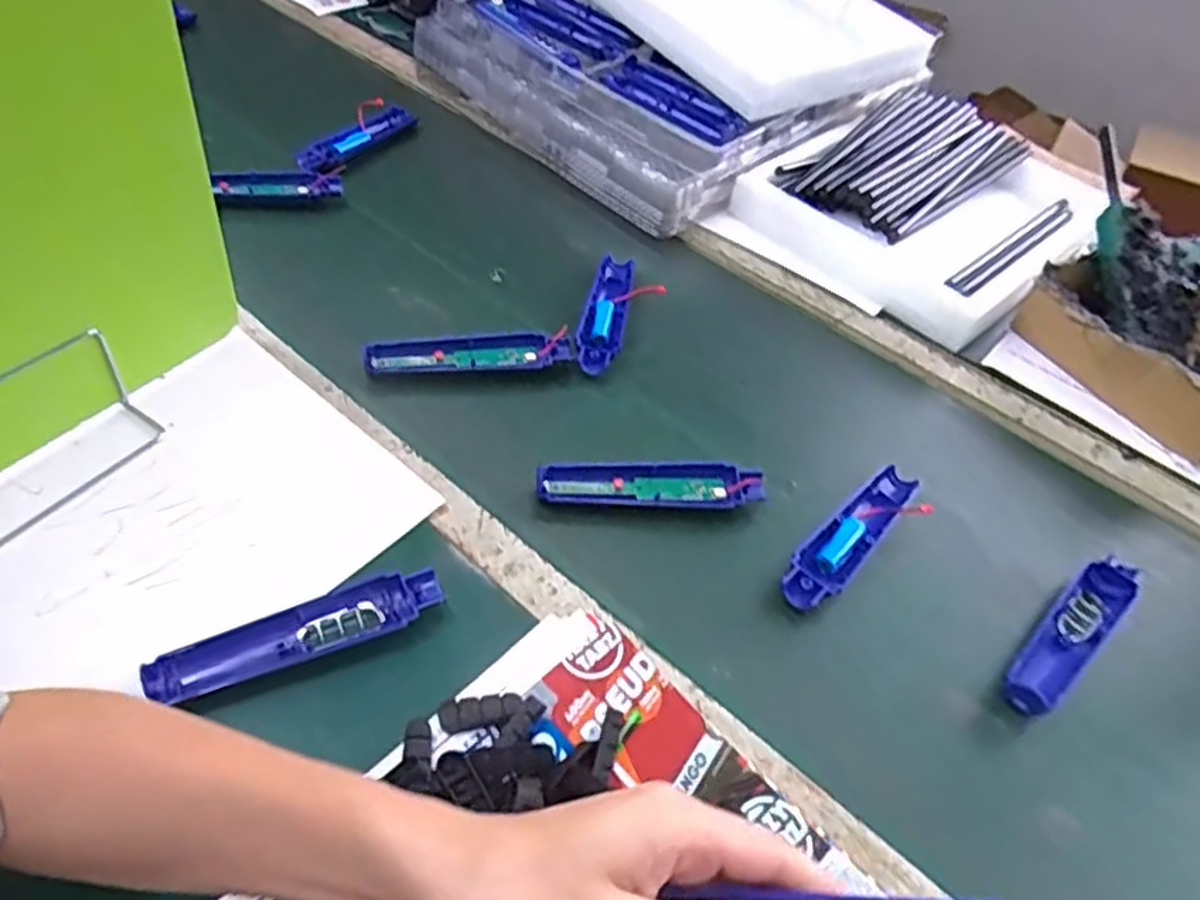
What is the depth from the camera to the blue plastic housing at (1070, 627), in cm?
55.7
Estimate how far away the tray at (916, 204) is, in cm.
89.8
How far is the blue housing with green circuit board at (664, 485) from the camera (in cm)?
60.5
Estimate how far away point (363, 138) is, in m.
0.87
